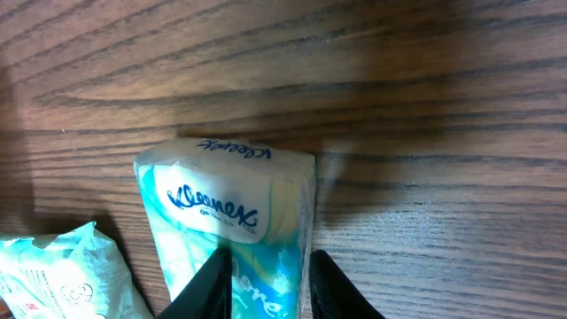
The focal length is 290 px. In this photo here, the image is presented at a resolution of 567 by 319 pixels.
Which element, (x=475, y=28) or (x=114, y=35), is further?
(x=114, y=35)

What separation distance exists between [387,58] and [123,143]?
0.10m

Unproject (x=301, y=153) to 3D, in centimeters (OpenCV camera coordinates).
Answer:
(0.7, -0.1, 9.4)

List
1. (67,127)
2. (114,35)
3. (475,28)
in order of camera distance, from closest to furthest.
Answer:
1. (475,28)
2. (114,35)
3. (67,127)

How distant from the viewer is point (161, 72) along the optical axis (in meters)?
0.10

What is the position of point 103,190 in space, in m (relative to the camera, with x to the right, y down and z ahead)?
(-0.082, 0.015, 0.132)

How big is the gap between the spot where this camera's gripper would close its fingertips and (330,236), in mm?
23

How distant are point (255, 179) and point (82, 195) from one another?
10.6cm

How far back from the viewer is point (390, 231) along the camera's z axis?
3.90 inches

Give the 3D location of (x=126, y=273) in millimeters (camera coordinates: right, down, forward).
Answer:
(-81, 60, 148)

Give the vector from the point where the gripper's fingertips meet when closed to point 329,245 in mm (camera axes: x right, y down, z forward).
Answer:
(19, -2, 15)

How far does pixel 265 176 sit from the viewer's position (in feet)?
0.26

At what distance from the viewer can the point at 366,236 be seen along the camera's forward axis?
10.3cm

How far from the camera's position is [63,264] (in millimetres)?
126

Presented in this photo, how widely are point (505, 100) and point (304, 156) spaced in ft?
0.18

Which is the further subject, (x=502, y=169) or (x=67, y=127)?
(x=67, y=127)

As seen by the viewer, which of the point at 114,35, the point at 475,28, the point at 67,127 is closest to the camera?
the point at 475,28

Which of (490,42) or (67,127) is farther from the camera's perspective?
(67,127)

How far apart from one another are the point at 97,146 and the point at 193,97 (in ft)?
0.18

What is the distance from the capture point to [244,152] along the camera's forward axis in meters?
0.09

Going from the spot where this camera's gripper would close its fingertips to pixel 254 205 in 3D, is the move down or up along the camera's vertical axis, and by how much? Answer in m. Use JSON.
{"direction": "up", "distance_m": 0.021}

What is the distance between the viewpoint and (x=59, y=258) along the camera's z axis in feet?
0.41

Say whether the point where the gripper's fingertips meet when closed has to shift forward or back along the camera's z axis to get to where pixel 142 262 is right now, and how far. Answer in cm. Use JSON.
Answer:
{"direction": "forward", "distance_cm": 5.5}

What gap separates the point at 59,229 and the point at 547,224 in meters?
0.21

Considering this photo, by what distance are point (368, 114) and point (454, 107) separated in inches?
0.87

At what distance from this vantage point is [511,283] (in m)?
0.10

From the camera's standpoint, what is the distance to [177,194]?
8.8 centimetres
